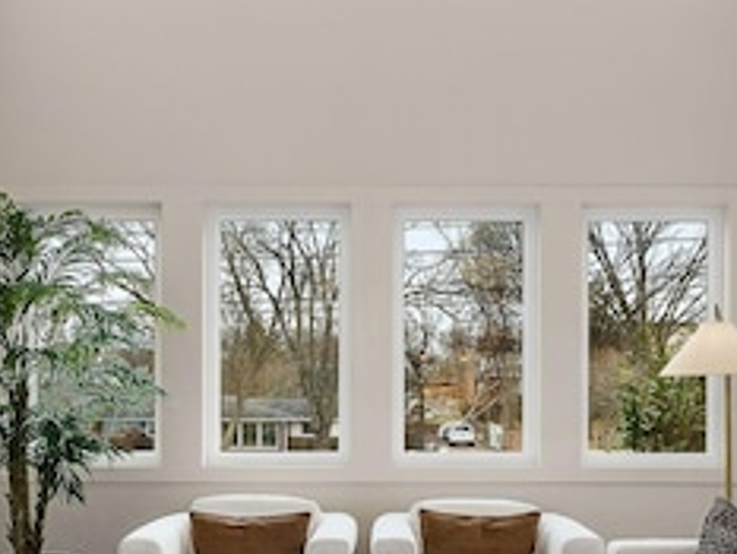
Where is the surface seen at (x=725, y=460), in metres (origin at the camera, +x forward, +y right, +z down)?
(6.09, 1.84, 0.95)

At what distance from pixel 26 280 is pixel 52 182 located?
3.72 feet

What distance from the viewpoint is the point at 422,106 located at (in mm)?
6714

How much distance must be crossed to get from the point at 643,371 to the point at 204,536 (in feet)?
8.83

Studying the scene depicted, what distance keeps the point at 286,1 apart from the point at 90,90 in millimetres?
1200

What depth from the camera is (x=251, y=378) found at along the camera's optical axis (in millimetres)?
6744

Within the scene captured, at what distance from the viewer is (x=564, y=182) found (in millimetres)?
6694

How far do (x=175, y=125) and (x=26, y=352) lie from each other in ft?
5.74

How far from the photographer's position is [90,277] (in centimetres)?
641

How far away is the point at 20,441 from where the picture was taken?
18.2 feet

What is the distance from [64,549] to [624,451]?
3178 millimetres

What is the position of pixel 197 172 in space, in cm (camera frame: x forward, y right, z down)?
(668, -96, -57)

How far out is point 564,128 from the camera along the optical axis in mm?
6716

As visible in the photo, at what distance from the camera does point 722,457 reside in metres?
6.60

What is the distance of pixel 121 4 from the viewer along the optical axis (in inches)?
267

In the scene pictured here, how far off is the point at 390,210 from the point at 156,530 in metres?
2.29

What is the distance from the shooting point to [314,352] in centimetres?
676

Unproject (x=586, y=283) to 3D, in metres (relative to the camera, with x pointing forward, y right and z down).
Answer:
(6.72, 1.22, 0.04)
